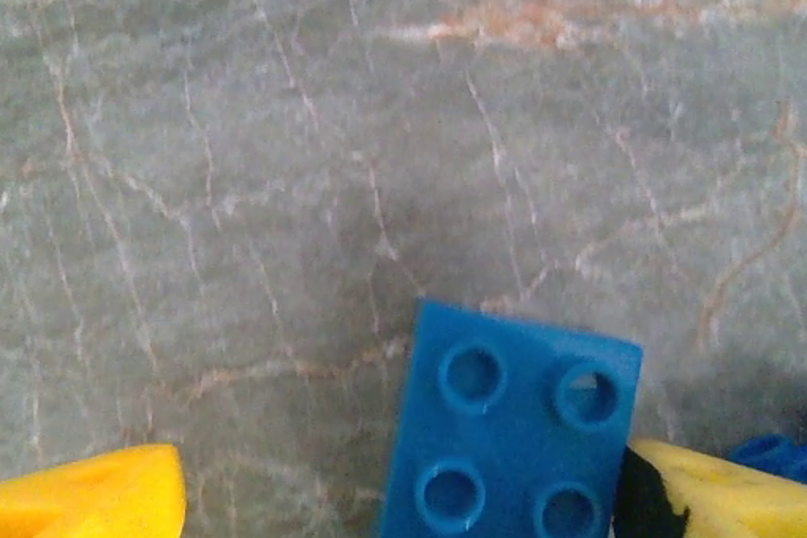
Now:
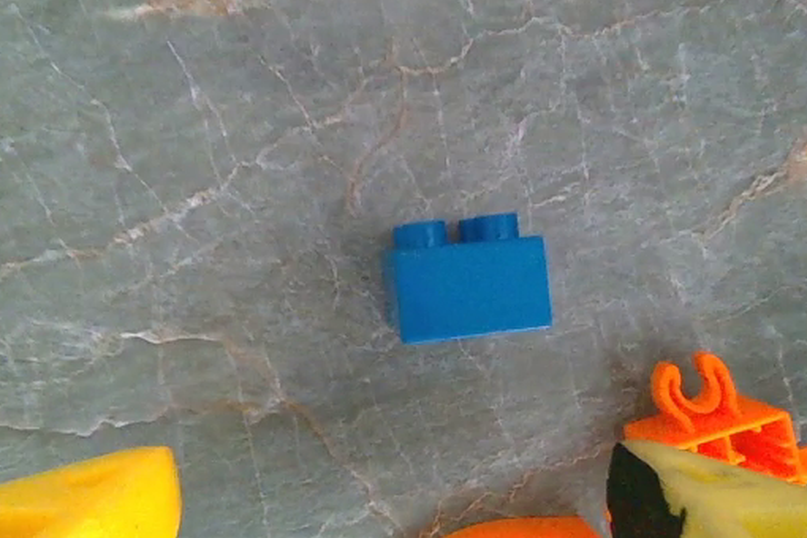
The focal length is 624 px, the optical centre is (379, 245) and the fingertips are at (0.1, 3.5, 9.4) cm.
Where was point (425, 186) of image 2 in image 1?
out of view
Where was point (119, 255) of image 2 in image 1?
[366, 379]
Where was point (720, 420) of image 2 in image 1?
out of view
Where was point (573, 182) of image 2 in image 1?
out of view
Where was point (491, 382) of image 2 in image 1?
out of view
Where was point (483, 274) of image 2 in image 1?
out of view
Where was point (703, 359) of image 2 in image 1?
out of view
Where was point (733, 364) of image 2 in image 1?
out of view
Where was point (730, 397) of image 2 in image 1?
out of view
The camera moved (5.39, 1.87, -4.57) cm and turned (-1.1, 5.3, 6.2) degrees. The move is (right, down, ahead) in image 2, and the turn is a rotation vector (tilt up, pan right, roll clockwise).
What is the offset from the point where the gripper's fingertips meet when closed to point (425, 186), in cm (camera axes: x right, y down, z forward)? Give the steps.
In image 1: out of view, so can't triangulate
Depth by eye ~ 15.8 cm
Right of the camera = (x - centre x) * depth / focal length = (425 - 379) * 15.8 / 624 = 1.2 cm
Down from the camera = (y - centre y) * depth / focal length = (186 - 245) * 15.8 / 624 = -1.5 cm
Offset = (right, down, depth) - fingertips = (1.2, -1.5, 15.8) - (0.1, 3.5, 9.4) = (1.1, -5.0, 6.4) cm
Between the fingers? no
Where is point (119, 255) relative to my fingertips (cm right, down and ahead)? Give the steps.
In image 1: (366, 379)
Lens distortion: small
With the camera's turn undone = (366, 379) rotated by (1.1, -5.3, -6.2) degrees = (322, 371)
Shift in x = 322 - 119 = 203 px
Pixels from centre = 322 - 379 = -57 px
Depth = (focal length * move right - pixels from centre * move ahead) / shift = (624 * 5.39 - (-57) * (-4.57)) / 203 = (3363.36 - 260.49) / 203 = 3102.87 / 203 = 15.3 cm
Right of the camera = (x - centre x) * depth / focal length = (119 - 379) * 15.3 / 624 = -6.4 cm
Down from the camera = (y - centre y) * depth / focal length = (255 - 245) * 15.3 / 624 = 0.2 cm
Offset = (right, down, depth) - fingertips = (-6.4, 0.2, 15.3) - (0.1, 3.5, 9.4) = (-6.5, -3.3, 5.9) cm
Between the fingers? no
